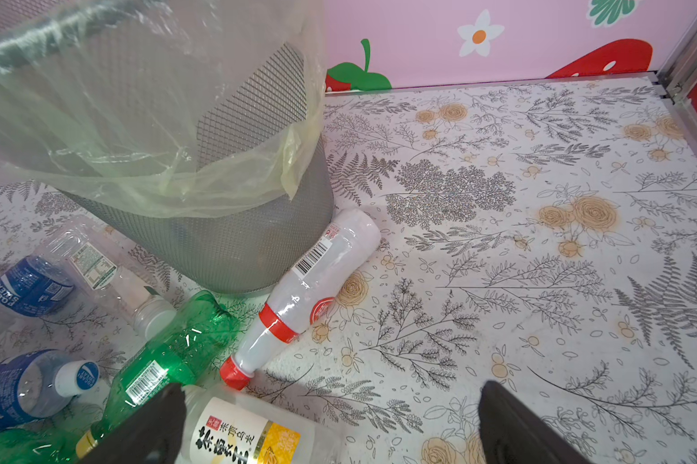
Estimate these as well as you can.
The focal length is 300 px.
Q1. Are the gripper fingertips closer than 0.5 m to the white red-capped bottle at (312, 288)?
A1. Yes.

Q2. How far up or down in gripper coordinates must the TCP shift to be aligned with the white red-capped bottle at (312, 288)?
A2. 0.094 m down.

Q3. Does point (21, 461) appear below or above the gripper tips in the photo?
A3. Below.

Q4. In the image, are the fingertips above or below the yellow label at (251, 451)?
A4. Above.

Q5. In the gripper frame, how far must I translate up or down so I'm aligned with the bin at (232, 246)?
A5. 0.043 m down.

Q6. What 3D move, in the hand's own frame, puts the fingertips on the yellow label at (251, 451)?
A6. 0.059 m left, 0.153 m down, 0.070 m forward.

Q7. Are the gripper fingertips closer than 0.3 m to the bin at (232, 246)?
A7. Yes.

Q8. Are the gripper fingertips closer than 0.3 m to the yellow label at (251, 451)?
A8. Yes.

